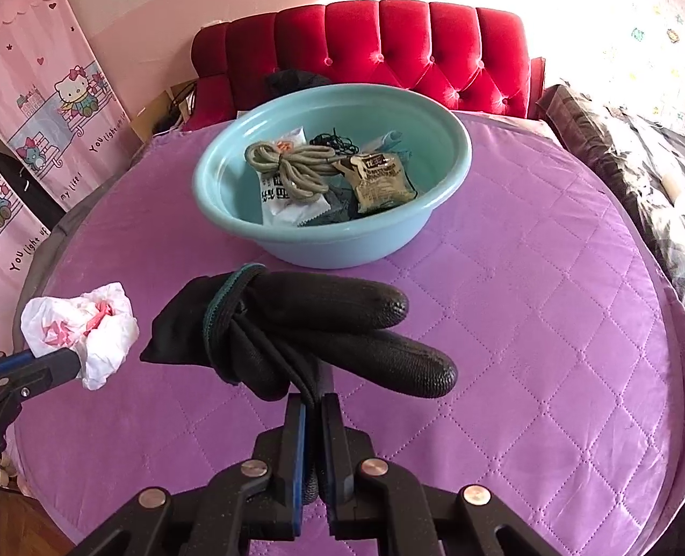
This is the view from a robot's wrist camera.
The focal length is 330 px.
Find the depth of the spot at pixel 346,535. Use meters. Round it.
0.06 m
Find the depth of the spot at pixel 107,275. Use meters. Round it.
0.36 m
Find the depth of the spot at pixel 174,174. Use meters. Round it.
0.46 m
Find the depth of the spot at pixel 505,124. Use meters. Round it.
0.44 m
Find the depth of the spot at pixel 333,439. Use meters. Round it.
0.09 m
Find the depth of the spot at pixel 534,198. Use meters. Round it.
0.34 m
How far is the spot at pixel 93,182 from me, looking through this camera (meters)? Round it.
1.12 m
